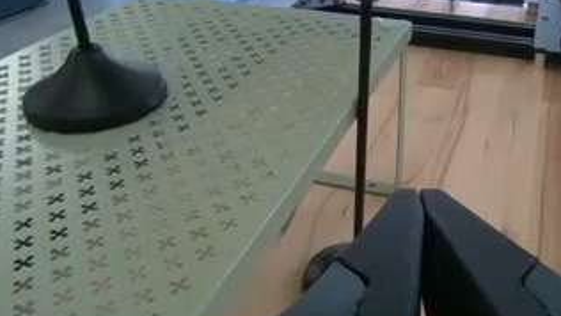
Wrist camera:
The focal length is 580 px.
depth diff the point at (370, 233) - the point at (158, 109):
-22 centimetres
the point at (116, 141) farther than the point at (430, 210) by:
19 centimetres
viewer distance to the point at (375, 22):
39 centimetres
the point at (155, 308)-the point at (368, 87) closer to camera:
the point at (155, 308)
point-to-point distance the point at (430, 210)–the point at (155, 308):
12 centimetres
